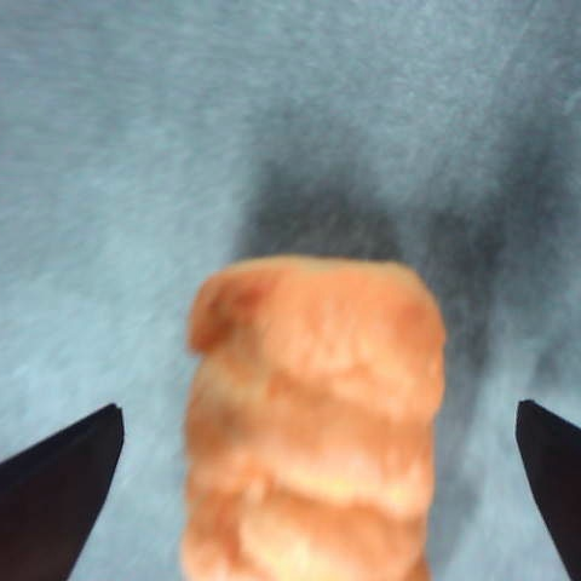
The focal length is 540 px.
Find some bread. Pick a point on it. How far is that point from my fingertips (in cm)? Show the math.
Where the fingertips would meet: at (324, 419), depth ≈ 12.3 cm
Bread: at (316, 424), depth ≈ 10.0 cm
Ahead = object depth - fingertip depth = 10.0 - 12.3 = -2.3 cm
Right of the fingertips ≈ -0.2 cm
Down from the fingertips ≈ -0.5 cm
Straight-line distance = √(ahead² + right² + down²) = √((-2.3)² + (-0.2)² + (-0.5)²) = 2.4 cm
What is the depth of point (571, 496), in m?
0.099
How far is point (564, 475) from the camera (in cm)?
10.1
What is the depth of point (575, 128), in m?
0.127
